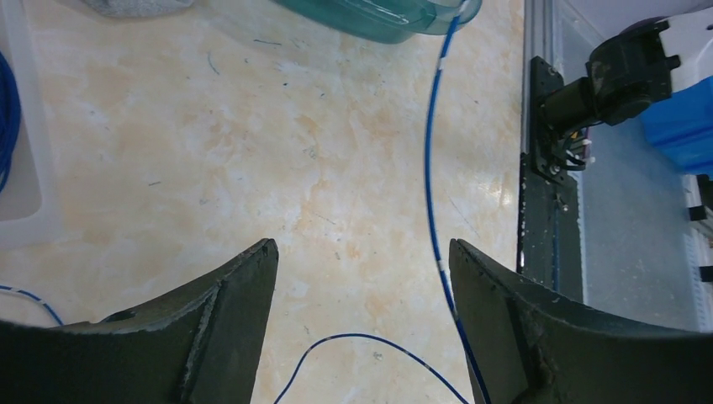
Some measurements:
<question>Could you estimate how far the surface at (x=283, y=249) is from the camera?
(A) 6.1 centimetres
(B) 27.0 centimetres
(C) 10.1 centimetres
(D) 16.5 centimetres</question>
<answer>(B) 27.0 centimetres</answer>
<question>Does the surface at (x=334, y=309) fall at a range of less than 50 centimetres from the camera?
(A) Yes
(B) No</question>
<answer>(A) Yes</answer>
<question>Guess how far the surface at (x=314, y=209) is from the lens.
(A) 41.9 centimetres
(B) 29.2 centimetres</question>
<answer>(B) 29.2 centimetres</answer>
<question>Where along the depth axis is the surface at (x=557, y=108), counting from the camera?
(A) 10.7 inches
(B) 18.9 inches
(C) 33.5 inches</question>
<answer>(B) 18.9 inches</answer>
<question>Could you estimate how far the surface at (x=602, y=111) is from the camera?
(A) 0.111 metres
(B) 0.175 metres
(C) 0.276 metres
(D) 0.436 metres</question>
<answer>(D) 0.436 metres</answer>
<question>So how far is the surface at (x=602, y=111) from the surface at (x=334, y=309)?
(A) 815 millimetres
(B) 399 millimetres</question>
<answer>(B) 399 millimetres</answer>
